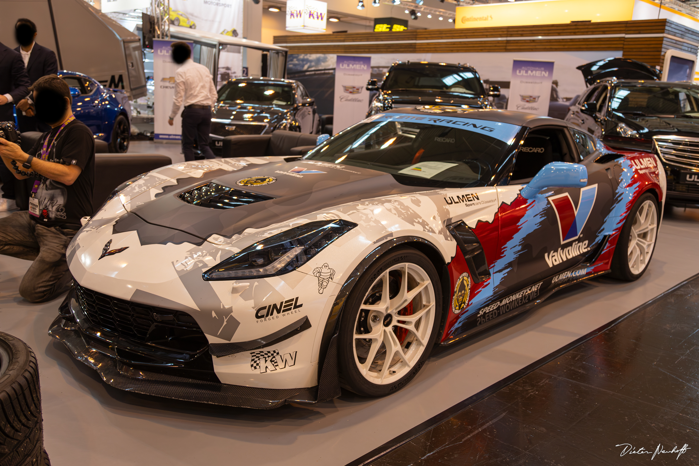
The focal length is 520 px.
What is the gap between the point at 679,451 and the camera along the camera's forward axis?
2.00m

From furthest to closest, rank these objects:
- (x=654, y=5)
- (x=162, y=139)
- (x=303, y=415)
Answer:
(x=654, y=5)
(x=162, y=139)
(x=303, y=415)

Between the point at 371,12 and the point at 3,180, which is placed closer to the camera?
the point at 3,180

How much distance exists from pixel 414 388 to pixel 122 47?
10227mm

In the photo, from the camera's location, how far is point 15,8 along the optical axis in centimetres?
822

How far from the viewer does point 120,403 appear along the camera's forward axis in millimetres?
2084

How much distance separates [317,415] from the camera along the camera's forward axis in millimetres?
2107

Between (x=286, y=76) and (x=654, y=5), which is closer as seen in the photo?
(x=654, y=5)

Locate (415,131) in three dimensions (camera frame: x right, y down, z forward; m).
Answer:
(0.40, -0.61, 3.13)

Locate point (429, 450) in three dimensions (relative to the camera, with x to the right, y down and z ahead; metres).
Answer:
(0.30, 0.80, 1.92)

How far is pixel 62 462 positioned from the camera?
1.75 meters

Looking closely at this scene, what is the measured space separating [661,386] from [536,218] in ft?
3.29

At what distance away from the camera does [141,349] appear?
196 centimetres

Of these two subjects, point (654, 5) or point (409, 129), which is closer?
point (409, 129)

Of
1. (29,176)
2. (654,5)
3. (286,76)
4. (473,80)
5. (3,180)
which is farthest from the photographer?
(286,76)

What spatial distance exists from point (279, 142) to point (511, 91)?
254 inches

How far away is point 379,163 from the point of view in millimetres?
2982

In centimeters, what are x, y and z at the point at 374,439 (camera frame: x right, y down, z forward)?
(9, 78, 196)

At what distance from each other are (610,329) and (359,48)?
49.7 feet

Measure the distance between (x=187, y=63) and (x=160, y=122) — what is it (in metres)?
4.43

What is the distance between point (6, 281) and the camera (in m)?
3.36

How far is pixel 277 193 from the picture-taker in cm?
244

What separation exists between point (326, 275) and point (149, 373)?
76 centimetres
